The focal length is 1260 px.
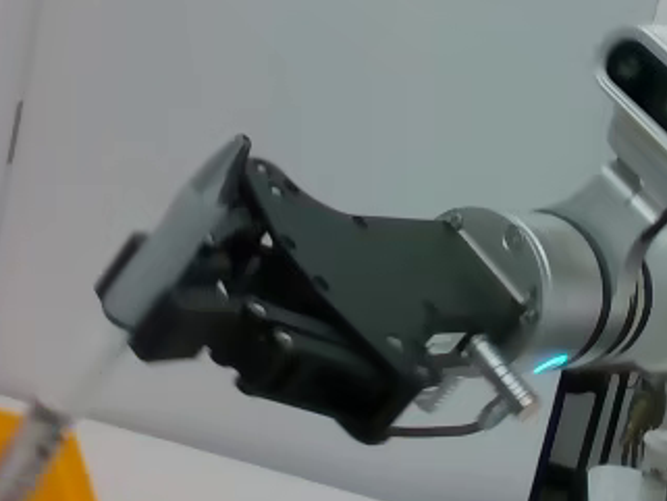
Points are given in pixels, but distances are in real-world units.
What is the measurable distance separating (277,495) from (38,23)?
351mm

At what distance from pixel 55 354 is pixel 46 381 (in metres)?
0.02

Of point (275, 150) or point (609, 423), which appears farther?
point (609, 423)

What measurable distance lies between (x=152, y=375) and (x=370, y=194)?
0.20 m

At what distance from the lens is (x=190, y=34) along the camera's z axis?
2.760ft

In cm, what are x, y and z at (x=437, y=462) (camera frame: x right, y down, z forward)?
(7.1, 14.5, 87.4)

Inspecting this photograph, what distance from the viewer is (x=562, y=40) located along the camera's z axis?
799mm

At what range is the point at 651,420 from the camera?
2.46m

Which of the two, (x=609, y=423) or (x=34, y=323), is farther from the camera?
(x=609, y=423)

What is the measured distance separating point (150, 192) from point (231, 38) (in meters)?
0.12

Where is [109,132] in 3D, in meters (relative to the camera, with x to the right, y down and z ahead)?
(-0.151, -0.081, 0.867)

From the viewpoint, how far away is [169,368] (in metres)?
0.90

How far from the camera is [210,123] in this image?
0.85 m

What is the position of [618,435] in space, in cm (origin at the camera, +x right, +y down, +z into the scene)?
(57.2, 37.2, 254.1)

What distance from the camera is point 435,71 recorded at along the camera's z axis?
817mm

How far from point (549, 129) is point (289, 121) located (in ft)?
0.56

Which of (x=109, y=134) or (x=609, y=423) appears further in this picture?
(x=609, y=423)

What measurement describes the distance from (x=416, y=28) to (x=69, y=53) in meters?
0.23

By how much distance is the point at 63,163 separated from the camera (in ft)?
2.88

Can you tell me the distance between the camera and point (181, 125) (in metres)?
0.86

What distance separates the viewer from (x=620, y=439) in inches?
99.75
